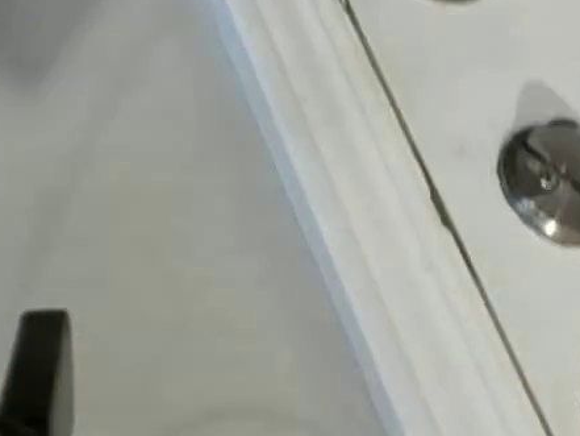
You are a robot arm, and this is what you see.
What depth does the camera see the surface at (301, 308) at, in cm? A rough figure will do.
38cm

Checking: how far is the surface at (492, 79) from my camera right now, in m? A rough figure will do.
0.48m

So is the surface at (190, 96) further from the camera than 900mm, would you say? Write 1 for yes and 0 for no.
0

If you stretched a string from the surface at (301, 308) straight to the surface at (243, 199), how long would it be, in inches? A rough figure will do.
2in

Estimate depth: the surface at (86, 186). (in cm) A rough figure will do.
37cm

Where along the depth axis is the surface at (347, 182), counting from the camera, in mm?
411mm

